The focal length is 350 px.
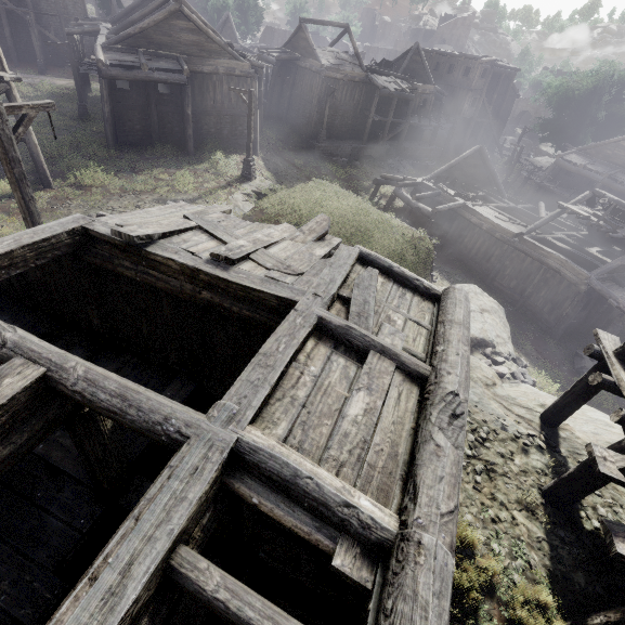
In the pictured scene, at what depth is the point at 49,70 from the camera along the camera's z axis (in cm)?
3663

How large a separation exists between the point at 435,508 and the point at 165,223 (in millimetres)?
6168

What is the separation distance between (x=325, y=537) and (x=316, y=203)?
1717 centimetres

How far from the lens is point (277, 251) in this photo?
6.64 metres

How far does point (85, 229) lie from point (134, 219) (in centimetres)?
92

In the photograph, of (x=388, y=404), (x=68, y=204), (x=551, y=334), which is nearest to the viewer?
(x=388, y=404)

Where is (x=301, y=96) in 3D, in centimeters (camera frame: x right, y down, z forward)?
(-108, -2097, 3290)

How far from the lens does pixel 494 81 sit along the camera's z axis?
41.8 metres

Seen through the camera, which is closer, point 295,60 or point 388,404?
point 388,404

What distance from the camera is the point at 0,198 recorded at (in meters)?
14.7

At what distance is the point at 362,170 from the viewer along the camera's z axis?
107 feet

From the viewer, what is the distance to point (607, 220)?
1921cm

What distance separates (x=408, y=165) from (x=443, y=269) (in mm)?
18179

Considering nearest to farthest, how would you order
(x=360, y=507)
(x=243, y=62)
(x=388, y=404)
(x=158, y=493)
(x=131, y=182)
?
(x=158, y=493) < (x=360, y=507) < (x=388, y=404) < (x=131, y=182) < (x=243, y=62)

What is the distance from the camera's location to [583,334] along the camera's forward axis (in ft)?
68.7

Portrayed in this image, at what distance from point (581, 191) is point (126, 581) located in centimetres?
4388

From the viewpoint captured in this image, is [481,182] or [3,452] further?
[481,182]

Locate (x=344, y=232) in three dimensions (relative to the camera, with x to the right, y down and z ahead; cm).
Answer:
(158, -397, 1690)

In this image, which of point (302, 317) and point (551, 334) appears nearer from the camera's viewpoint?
point (302, 317)

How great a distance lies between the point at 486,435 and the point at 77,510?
327 inches

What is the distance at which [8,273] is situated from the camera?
17.0 feet

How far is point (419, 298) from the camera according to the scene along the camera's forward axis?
6.47m

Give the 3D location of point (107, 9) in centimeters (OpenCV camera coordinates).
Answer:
(-2656, -3936, 4307)
